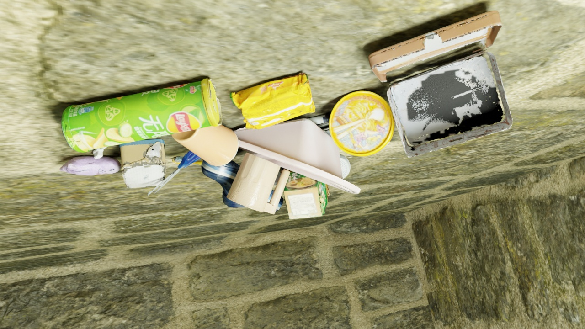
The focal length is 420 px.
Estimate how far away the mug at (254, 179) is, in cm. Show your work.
Edges: (269, 161), (249, 208)
Physical span ≈ 10.9 cm
Span in pixels = √((269 − 249)² + (208 − 161)²) = 51 px
Distance = focal length × physical span / span in pixels = 420 × 10.9 / 51 = 89.8 cm
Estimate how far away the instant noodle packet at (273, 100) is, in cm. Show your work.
Edges: (234, 104), (308, 81)
Physical span ≈ 12.9 cm
Span in pixels = √((308 − 234)² + (104 − 81)²) = 77 px
Distance = focal length × physical span / span in pixels = 420 × 12.9 / 77 = 70.4 cm
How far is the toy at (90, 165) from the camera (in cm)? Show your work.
Edges: (60, 167), (120, 167)
Physical span ≈ 11.9 cm
Span in pixels = 120 − 60 = 60 px
Distance = focal length × physical span / span in pixels = 420 × 11.9 / 60 = 83.3 cm
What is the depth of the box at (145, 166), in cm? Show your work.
Edges: (143, 140), (143, 187)
Physical span ≈ 9.8 cm
Span in pixels = 187 − 140 = 47 px
Distance = focal length × physical span / span in pixels = 420 × 9.8 / 47 = 87.6 cm
